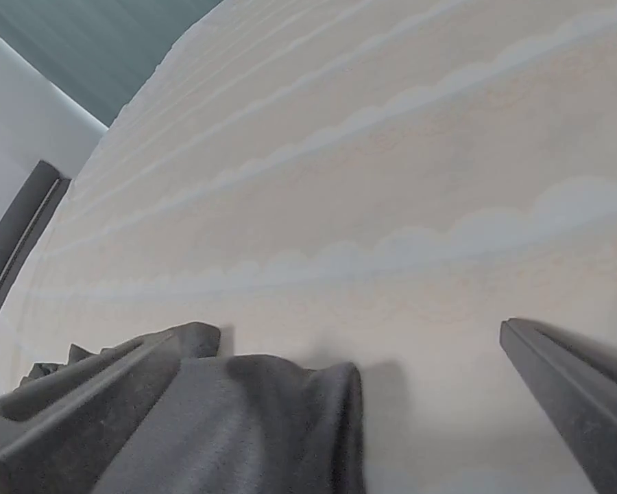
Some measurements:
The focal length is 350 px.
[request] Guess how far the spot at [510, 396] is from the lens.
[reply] 82 mm
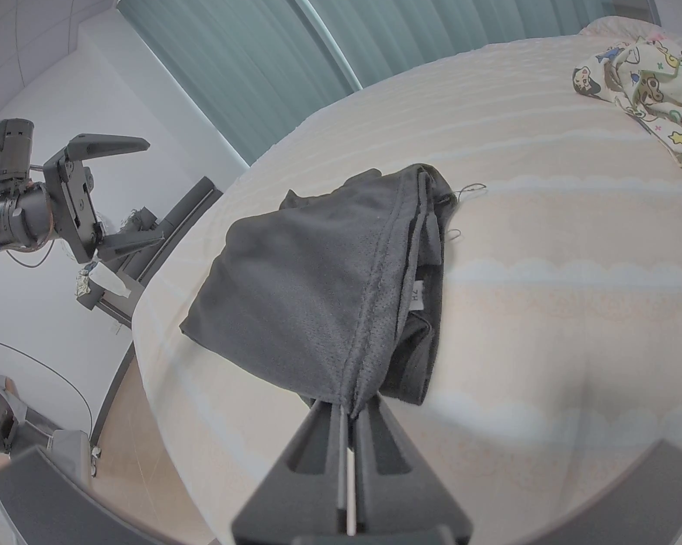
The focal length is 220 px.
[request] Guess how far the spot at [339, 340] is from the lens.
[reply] 112 mm
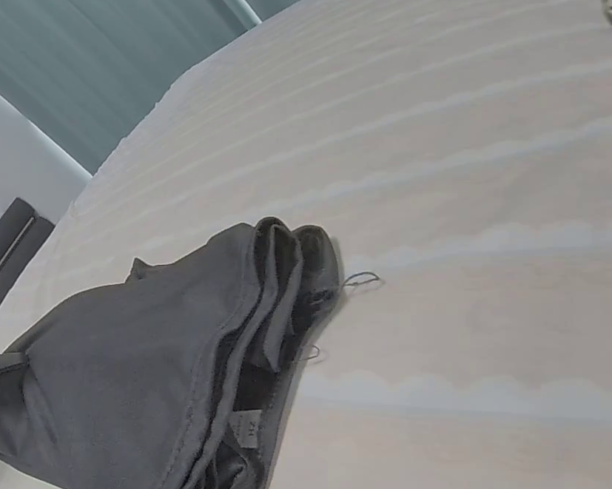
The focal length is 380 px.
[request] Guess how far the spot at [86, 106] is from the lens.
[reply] 1965 mm
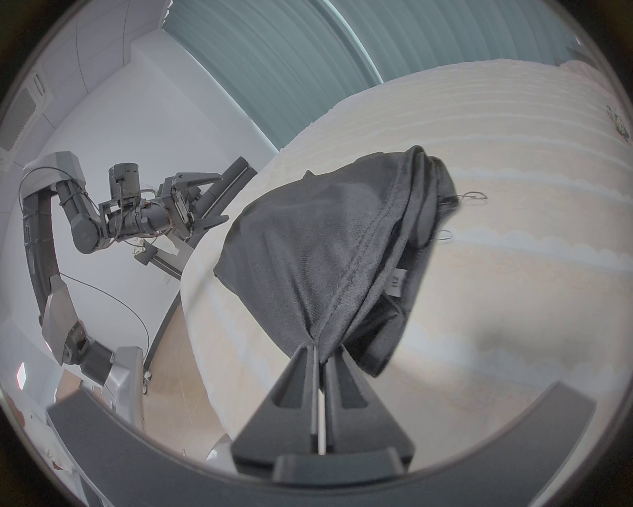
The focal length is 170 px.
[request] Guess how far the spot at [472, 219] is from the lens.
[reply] 95 mm
